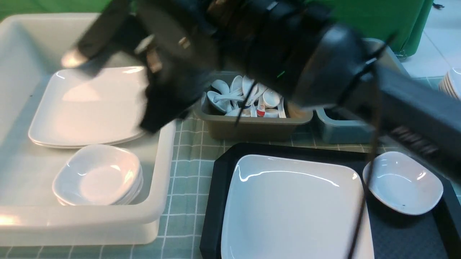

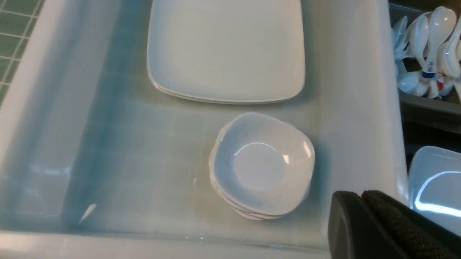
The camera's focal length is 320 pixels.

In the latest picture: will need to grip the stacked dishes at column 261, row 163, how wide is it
roughly 0.130 meters
